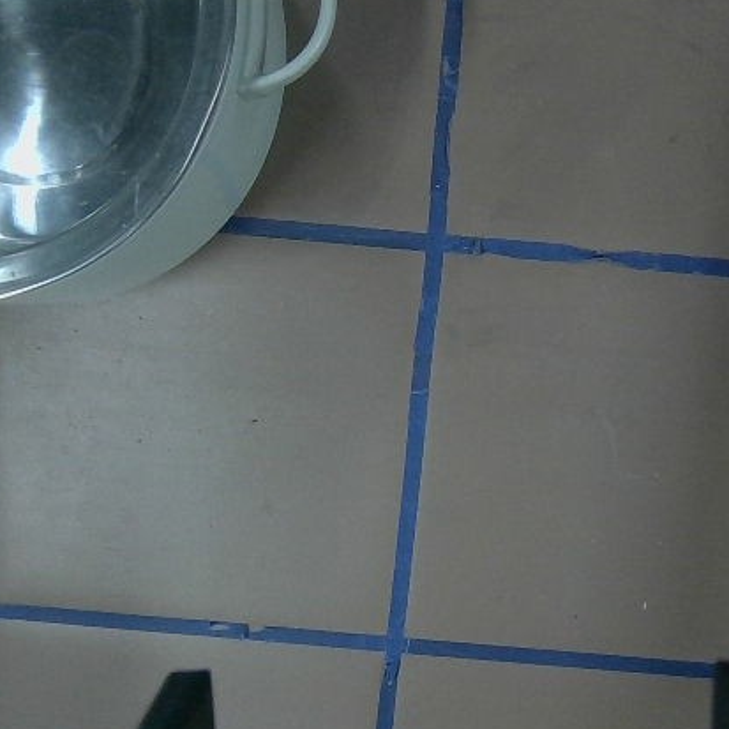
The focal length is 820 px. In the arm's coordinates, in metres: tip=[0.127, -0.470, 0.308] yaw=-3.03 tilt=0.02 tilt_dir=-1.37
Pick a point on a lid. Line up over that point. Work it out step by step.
Lid: pixel (46, 113)
Where the gripper would land: (420, 436)
Offset right in the picture ≈ -0.182 m
Offset up in the picture ≈ 0.172 m
Picture right, in the arm's axes = (cos(yaw), sin(yaw)) = (cos(-3.03), sin(-3.03)) = (-0.994, -0.111)
Picture up, in the arm's axes = (-sin(yaw), cos(yaw)) = (0.111, -0.994)
Move = offset right * picture right + offset up * picture up = -0.182 * (-0.994, -0.111) + 0.172 * (0.111, -0.994) = (0.200, -0.151) m
Goal = tip + move = (0.127, -0.470) + (0.200, -0.151) = (0.327, -0.621) m
Distance to move = sqrt(0.200^2 + (-0.151)^2) = 0.251 m
Lined up before the move (within 0.02 m)? 0.251 >= 0.02, so no
